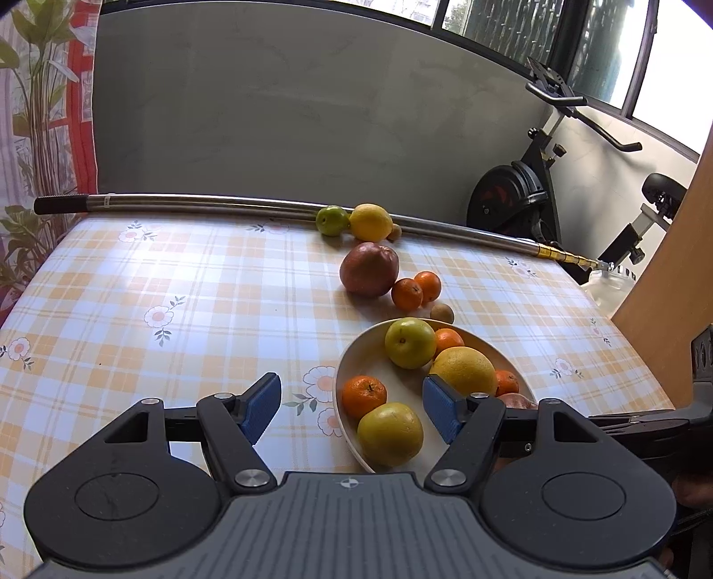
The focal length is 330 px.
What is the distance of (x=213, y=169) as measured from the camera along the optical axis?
4.379 feet

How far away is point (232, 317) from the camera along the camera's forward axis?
1.049 feet

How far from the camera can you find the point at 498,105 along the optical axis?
4.295 feet

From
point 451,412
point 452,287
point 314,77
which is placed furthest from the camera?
point 314,77

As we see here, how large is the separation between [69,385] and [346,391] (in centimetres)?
24.5

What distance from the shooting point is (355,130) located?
133.7cm

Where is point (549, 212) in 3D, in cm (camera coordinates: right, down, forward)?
(75.6, -33.6, 107.2)

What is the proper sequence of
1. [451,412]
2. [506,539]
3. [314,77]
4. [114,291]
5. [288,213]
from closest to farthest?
[506,539], [451,412], [114,291], [288,213], [314,77]

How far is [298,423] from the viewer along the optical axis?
250 millimetres

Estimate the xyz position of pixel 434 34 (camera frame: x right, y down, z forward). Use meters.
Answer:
(0.388, -1.225, 1.134)

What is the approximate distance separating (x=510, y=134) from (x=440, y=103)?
429 millimetres

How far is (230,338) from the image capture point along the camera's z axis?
0.299 m

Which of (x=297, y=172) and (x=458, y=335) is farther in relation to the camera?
(x=297, y=172)

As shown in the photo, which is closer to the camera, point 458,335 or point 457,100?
point 458,335

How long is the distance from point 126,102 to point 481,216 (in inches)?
67.56

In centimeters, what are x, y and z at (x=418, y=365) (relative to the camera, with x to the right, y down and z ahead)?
(6.2, 5.9, 29.7)

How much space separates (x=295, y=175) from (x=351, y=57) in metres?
0.597

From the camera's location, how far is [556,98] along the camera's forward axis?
763mm

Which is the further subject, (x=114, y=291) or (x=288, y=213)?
(x=288, y=213)

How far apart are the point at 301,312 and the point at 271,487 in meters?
0.293

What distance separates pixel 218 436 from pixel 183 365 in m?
0.218

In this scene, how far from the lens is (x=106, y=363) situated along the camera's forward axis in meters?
0.236

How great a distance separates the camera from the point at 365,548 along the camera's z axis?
0.042m
